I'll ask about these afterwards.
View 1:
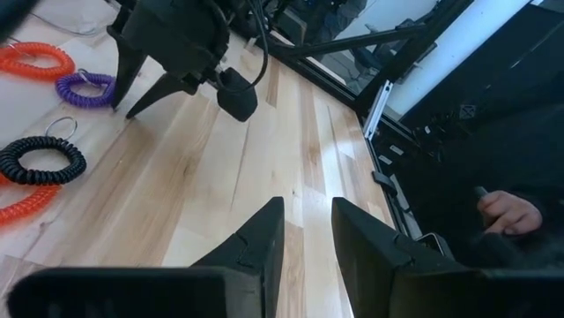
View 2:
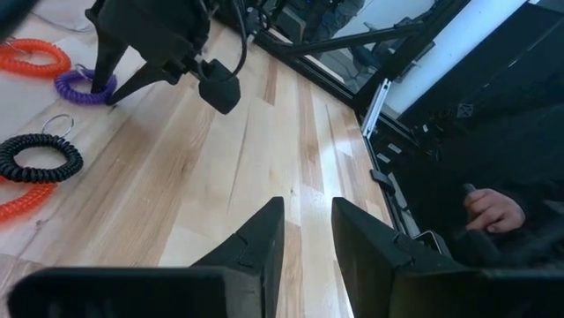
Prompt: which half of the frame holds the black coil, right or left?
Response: Left.

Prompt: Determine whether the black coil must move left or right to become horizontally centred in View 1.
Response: Right.

